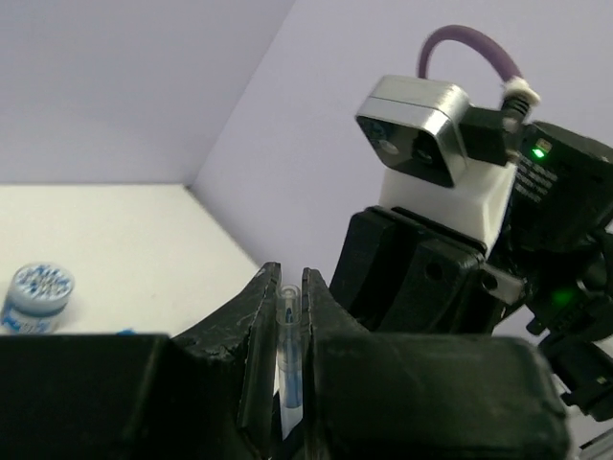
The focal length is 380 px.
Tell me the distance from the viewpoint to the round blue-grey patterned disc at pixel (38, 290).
43.3 cm
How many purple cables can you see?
I can see one purple cable.
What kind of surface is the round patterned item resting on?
A plain white tabletop
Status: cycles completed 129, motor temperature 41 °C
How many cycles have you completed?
129 cycles
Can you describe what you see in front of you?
My black gripper fingers are in the foreground, with a slim, pale blue and clear object between them. Behind them is a white surface with a round blue and white patterned item on the left, against plain grey walls. On the right is black robotic hardware with a silver camera, a purple cable and a green light.
